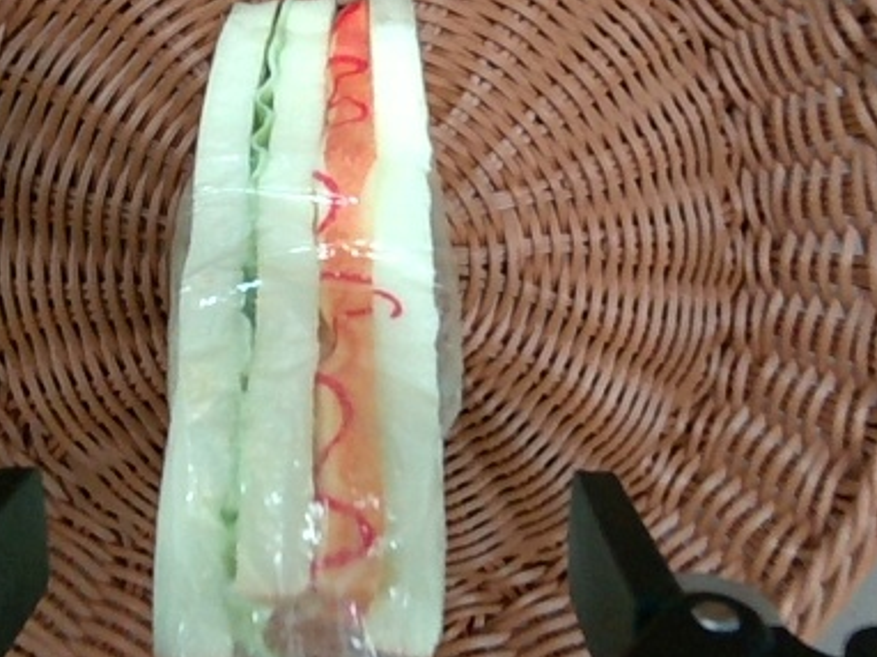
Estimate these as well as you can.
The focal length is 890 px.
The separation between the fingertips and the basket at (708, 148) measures 15.1 cm.
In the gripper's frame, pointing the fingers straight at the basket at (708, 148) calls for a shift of 10.5 cm to the right and 5.2 cm up.
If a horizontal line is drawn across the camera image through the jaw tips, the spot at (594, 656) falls below it.
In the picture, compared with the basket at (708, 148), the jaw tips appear lower.
